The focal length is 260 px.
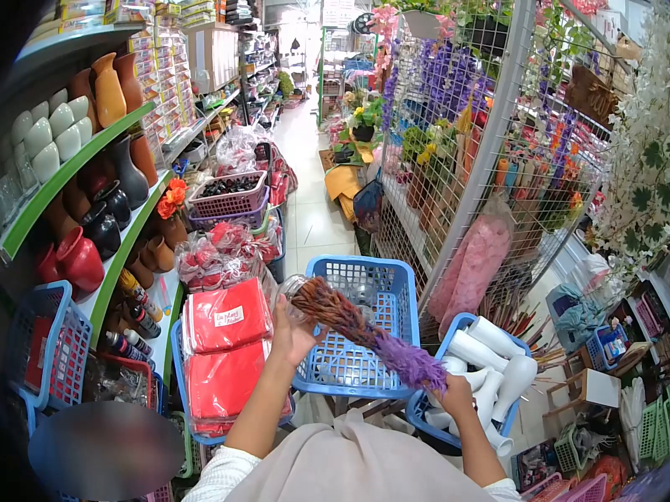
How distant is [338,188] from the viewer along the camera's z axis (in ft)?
7.26

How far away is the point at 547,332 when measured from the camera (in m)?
1.17

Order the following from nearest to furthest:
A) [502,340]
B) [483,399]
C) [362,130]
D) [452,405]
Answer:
[452,405]
[483,399]
[502,340]
[362,130]

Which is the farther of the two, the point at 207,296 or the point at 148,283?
the point at 148,283

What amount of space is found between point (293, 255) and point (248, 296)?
126.6 centimetres

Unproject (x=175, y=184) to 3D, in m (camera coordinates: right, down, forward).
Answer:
(-0.714, -0.287, 0.953)

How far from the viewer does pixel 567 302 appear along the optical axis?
137.1cm

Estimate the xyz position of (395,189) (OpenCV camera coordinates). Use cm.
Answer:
(32.1, -33.4, 133.4)

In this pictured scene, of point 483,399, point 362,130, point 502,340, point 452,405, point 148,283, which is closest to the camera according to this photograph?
point 452,405

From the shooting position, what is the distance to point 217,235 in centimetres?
109.2

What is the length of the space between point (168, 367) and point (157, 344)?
10.9 cm

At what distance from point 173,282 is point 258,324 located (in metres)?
0.66

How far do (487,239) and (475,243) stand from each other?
41mm

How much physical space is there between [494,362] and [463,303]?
229 mm

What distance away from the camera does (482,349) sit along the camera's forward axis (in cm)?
64.2

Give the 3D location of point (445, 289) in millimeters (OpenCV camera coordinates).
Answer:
(389, 139, 848)

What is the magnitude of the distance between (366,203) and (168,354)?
1.35 metres

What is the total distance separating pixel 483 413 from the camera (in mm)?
475

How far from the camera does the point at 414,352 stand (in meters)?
0.45

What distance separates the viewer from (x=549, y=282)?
174.4 centimetres

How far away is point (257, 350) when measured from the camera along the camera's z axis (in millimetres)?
630

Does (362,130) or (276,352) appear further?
(362,130)

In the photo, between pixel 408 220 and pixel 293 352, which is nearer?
pixel 293 352
